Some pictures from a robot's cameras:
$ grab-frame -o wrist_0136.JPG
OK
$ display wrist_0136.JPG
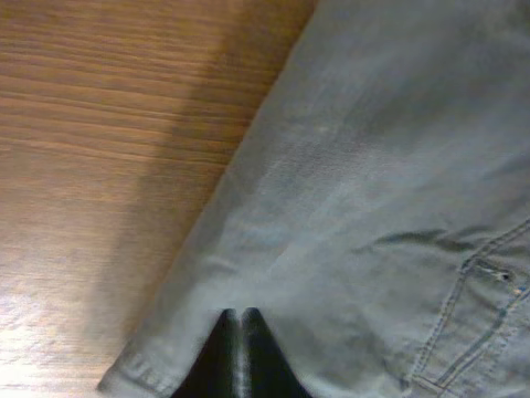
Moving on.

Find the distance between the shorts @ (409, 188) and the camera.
8.1 inches
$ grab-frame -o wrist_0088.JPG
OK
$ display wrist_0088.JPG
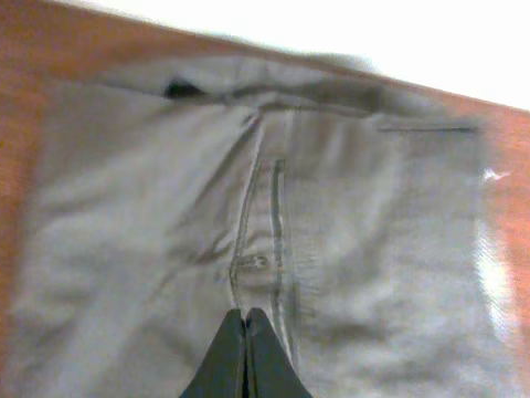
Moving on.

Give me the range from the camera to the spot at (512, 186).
9.8 inches
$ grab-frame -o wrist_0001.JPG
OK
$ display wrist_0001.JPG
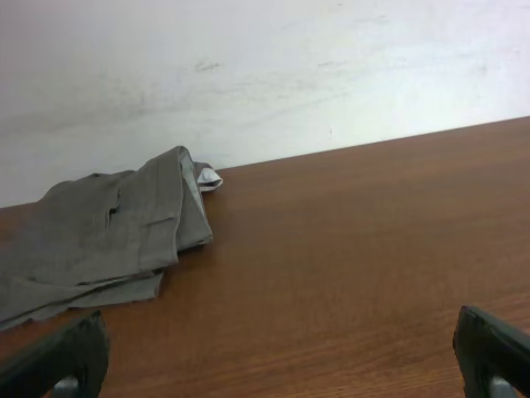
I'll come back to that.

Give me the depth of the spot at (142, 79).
21.9 inches
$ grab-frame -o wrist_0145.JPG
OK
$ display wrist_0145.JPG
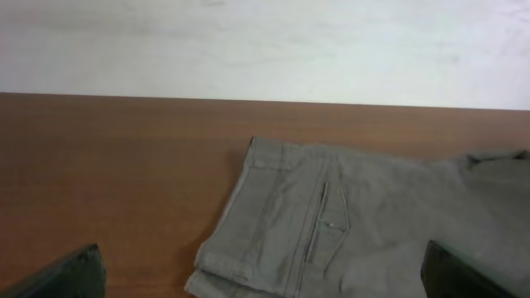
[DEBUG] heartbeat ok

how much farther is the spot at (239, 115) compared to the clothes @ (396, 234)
8.5 inches
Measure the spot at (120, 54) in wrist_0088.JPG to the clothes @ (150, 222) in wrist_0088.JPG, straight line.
4.8 inches
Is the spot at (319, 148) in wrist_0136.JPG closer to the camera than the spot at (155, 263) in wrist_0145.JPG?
yes
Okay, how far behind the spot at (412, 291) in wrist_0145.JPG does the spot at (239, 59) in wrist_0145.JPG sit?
11.6 inches
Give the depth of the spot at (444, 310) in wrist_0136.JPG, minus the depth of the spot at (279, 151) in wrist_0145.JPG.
-9.4 inches
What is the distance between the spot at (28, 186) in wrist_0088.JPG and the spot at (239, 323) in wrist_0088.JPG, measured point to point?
8.4 inches
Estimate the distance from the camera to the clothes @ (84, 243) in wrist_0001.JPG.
16.7 inches
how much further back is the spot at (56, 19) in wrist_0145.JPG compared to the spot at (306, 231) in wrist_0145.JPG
7.4 inches
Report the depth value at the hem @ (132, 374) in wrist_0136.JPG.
8.8 inches
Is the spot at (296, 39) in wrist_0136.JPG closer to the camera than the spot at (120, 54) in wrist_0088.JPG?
yes
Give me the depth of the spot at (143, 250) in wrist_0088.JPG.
9.0 inches
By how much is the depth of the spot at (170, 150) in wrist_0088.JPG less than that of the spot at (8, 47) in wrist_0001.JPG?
11.2 inches
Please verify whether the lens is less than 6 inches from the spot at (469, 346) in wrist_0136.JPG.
no
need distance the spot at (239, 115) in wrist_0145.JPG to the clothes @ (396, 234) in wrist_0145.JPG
12.6 inches
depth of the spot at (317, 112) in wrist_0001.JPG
23.4 inches
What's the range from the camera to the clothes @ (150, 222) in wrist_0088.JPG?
9.1 inches
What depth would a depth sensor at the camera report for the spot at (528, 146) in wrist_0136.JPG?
8.1 inches
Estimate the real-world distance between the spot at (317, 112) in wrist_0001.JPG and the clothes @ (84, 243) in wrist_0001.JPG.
15.5 inches
